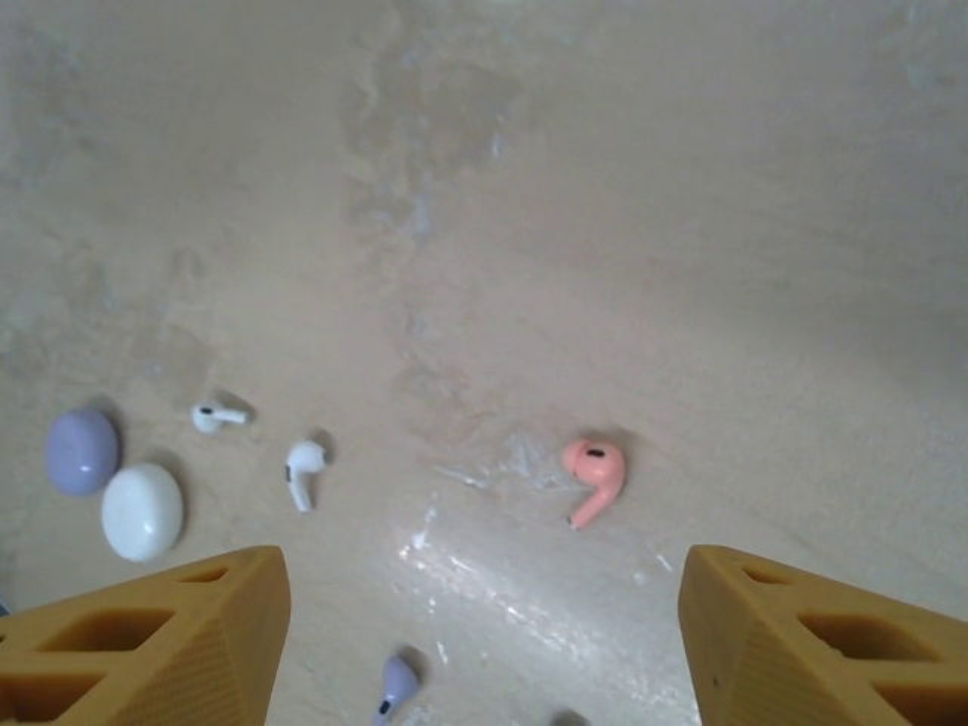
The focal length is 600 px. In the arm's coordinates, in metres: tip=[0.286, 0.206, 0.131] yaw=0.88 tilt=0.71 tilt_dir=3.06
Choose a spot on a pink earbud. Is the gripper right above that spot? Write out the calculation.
Pink earbud: at (593, 462)
Where the gripper would land: (645, 488)
Offset right in the picture ≈ -0.014 m
Offset up in the picture ≈ 0.009 m
Picture right, in the arm's axes = (cos(yaw), sin(yaw)) = (cos(0.88), sin(0.88)) = (0.637, 0.771)
Picture up, in the arm's axes = (-sin(yaw), cos(yaw)) = (-0.771, 0.637)
Move = offset right · picture right + offset up · picture up = -0.014 · (0.637, 0.771) + 0.009 · (-0.771, 0.637) = (-0.016, -0.005) m
Target = tip + move = (0.286, 0.206) + (-0.016, -0.005) = (0.270, 0.201) m
Distance to move = √((-0.016)² + (-0.005)²) = 0.017 m
Lined up (within 0.02 m)? 0.017 < 0.02, so yes
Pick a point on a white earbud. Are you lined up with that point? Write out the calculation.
White earbud: at (307, 457)
Where the gripper would land: (645, 488)
Offset right in the picture ≈ -0.143 m
Offset up in the picture ≈ 0.006 m
Picture right, in the arm's axes = (cos(yaw), sin(yaw)) = (cos(0.88), sin(0.88)) = (0.637, 0.771)
Picture up, in the arm's axes = (-sin(yaw), cos(yaw)) = (-0.771, 0.637)
Move = offset right · picture right + offset up · picture up = -0.143 · (0.637, 0.771) + 0.006 · (-0.771, 0.637) = (-0.096, -0.106) m
Target = tip + move = (0.286, 0.206) + (-0.096, -0.106) = (0.190, 0.100) m
Distance to move = √((-0.096)² + (-0.106)²) = 0.143 m
Lined up (within 0.02 m)? 0.143 ≥ 0.02, so no
